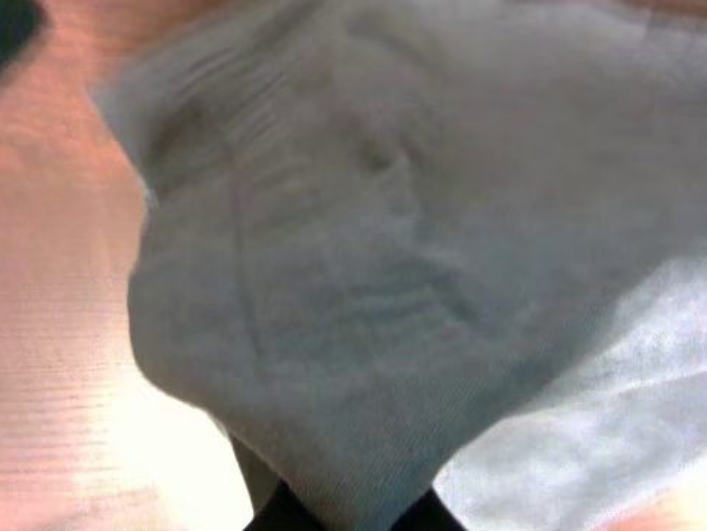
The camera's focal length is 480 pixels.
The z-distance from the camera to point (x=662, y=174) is 317 millimeters.
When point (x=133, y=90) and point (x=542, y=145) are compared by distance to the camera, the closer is point (x=133, y=90).
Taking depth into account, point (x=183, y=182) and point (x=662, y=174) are 304 millimeters apart.
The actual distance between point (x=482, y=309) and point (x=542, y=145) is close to 116 millimeters.
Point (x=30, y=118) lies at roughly 237 millimeters from the camera.
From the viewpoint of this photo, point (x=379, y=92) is 279 millimeters away.
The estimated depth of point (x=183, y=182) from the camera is 260 millimeters.
